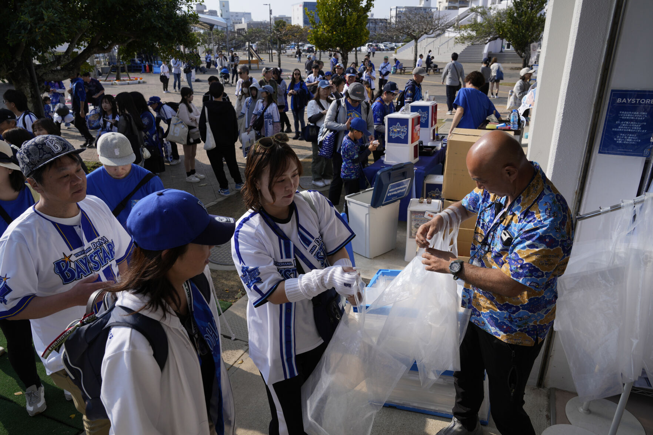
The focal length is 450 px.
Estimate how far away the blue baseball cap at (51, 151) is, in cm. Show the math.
Edges: (25, 176), (84, 149)
Actual span ≈ 24.0 cm
Span in pixels = √((84 - 25)² + (176 - 149)²) = 65 px
Distance from the camera = focal length × actual span / span in pixels = 450 × 24.0 / 65 = 166.2 cm
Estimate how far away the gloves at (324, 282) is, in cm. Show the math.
Edges: (284, 286), (355, 280)
Actual span ≈ 25.6 cm
Span in pixels = √((355 - 284)² + (286 - 280)²) = 71 px
Distance from the camera = focal length × actual span / span in pixels = 450 × 25.6 / 71 = 162.3 cm
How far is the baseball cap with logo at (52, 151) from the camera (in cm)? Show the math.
Edges: (25, 176), (83, 149)
Actual span ≈ 23.9 cm
Span in pixels = √((83 - 25)² + (176 - 149)²) = 64 px
Distance from the camera = focal length × actual span / span in pixels = 450 × 23.9 / 64 = 168.0 cm
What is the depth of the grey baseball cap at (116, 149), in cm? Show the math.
Edges: (96, 149), (132, 149)
Actual span ≈ 19.5 cm
Span in pixels = 132 - 96 = 36 px
Distance from the camera = focal length × actual span / span in pixels = 450 × 19.5 / 36 = 243.8 cm
